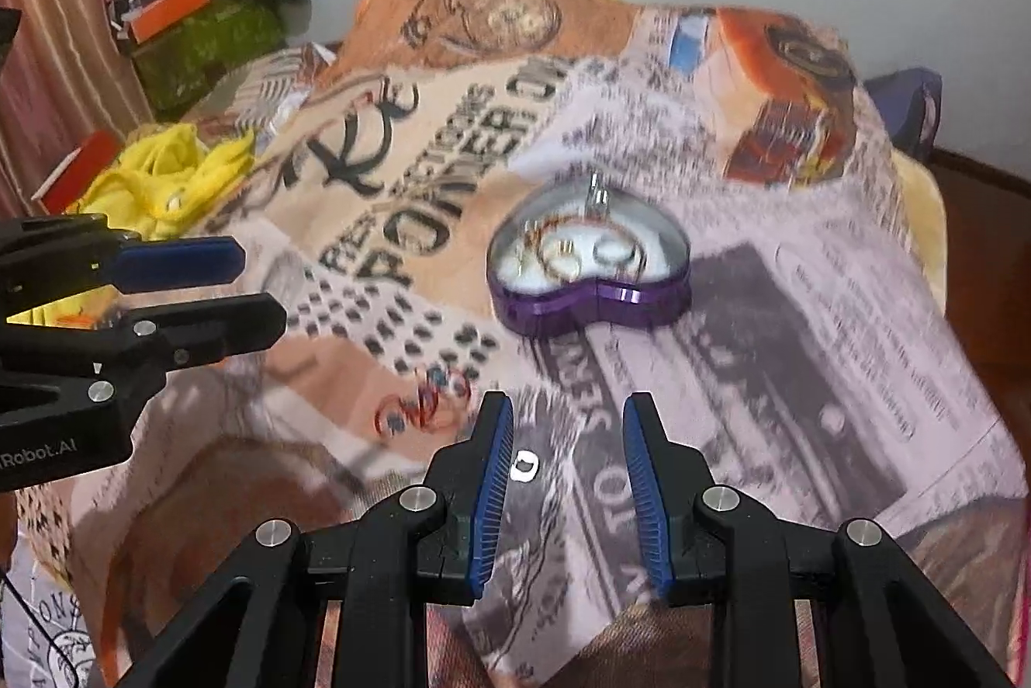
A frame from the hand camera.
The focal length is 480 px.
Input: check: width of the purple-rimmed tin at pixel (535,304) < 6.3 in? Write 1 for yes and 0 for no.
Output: 1
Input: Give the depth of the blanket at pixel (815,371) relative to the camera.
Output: approximately 8.0 in
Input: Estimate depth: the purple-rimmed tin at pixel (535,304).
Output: approximately 8.7 in
